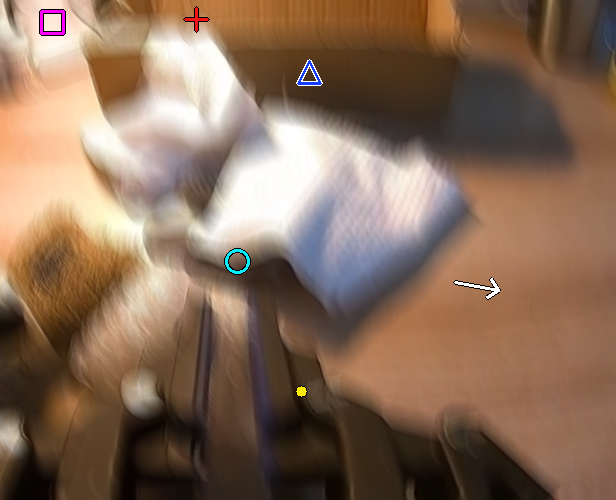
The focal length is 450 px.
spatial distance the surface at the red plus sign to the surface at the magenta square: 17.7 centimeters
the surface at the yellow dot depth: 8.8 centimeters
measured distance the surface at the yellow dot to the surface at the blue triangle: 22.3 centimeters
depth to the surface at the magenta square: 37.5 centimeters
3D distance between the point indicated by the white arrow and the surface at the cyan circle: 12.5 centimeters
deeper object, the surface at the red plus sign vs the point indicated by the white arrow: The surface at the red plus sign
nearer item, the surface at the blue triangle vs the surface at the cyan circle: The surface at the cyan circle
